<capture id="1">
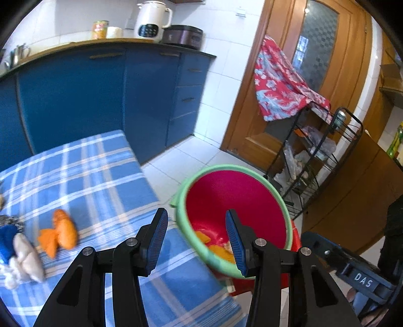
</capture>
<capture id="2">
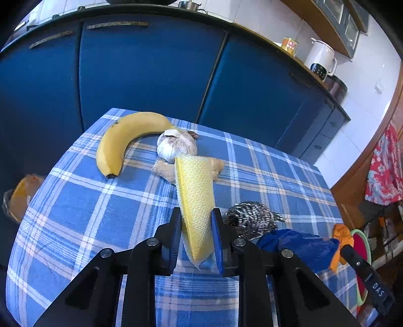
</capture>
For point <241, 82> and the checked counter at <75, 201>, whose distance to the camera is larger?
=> point <241, 82>
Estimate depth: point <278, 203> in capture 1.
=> 32.2 centimetres
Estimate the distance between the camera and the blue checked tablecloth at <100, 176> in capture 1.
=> 22.9 centimetres
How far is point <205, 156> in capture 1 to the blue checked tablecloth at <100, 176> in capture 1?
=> 108.0 centimetres
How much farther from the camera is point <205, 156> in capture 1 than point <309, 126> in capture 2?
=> 56.8 centimetres
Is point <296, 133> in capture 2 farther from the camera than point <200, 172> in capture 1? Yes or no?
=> yes
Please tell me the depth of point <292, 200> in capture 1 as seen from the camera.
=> 98.2 centimetres
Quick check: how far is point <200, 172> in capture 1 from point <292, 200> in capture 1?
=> 98.0 centimetres
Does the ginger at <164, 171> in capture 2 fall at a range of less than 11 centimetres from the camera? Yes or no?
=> no
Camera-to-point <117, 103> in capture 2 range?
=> 36.0 centimetres
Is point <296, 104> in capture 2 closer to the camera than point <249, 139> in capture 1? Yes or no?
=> yes
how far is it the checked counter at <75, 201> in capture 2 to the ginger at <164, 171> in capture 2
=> 11.1 centimetres
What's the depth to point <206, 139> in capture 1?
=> 142.9 centimetres
